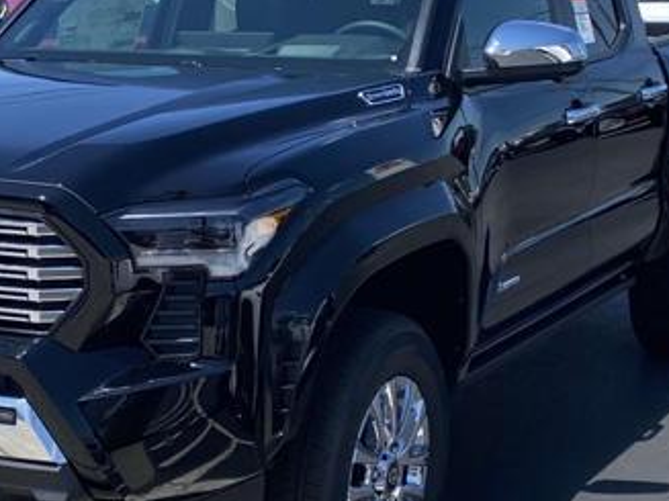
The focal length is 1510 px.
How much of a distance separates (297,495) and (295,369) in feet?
1.20

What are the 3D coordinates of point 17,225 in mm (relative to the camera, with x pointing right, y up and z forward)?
(-729, 57, 3438)

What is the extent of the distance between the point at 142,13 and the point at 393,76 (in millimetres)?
1143

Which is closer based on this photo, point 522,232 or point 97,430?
point 97,430

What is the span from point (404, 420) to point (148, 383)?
1.08 meters

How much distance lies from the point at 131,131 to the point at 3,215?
455 mm

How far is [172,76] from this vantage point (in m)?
4.54

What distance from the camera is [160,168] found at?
3.59 metres

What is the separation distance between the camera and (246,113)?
398 cm

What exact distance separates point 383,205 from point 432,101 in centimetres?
58

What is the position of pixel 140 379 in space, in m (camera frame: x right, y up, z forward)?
(-0.44, -0.29, 3.40)

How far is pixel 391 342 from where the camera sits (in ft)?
13.3

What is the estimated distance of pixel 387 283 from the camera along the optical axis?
4.30m

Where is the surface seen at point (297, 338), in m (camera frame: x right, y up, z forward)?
(-0.09, -0.21, 3.61)

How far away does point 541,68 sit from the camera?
15.8 feet

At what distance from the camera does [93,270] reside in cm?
340

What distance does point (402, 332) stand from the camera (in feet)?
13.6

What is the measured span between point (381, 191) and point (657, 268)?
3.17 meters

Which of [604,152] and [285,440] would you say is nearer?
[285,440]

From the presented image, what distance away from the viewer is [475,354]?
478 centimetres

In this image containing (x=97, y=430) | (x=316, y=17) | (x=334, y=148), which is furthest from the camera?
(x=316, y=17)

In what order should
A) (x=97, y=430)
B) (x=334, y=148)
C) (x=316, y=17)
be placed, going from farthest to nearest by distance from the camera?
1. (x=316, y=17)
2. (x=334, y=148)
3. (x=97, y=430)
